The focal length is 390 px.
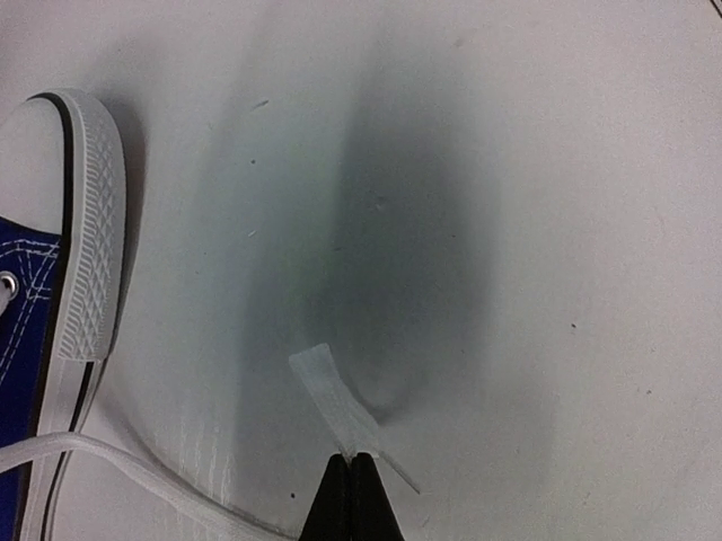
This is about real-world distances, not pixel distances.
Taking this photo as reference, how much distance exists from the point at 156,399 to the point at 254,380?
0.129 ft

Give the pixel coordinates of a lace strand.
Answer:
[124,460]

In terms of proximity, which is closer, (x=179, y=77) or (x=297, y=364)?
(x=297, y=364)

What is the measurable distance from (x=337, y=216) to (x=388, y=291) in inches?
1.15

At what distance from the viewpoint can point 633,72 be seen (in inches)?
4.91

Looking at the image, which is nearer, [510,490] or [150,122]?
[510,490]

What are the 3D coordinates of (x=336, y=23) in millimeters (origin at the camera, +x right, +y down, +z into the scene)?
(-7, -103, 138)

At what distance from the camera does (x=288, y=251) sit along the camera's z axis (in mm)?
125

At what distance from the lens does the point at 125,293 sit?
128 mm

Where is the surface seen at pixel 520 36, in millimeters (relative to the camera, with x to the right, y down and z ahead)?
(70, -98, 131)

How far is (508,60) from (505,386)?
121mm

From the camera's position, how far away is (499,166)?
0.123 m

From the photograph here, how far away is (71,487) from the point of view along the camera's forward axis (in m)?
0.118

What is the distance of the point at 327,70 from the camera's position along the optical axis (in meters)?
0.134

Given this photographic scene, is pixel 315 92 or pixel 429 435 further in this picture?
pixel 315 92

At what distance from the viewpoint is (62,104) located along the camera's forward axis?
11.1 cm

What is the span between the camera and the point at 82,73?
14.9cm

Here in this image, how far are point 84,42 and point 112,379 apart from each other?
18.1cm
